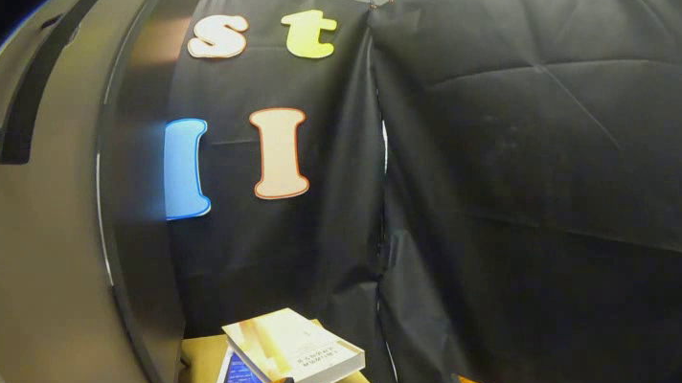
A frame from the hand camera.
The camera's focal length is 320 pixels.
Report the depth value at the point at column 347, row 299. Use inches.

Around 35.5 inches.

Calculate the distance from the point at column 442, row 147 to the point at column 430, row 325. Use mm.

Around 559 millimeters.

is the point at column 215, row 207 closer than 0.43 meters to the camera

No.

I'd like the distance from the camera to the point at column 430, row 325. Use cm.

Around 76.7 centimeters.

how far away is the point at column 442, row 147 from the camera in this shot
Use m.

Around 0.724 meters.

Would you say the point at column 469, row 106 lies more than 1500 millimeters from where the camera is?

No.

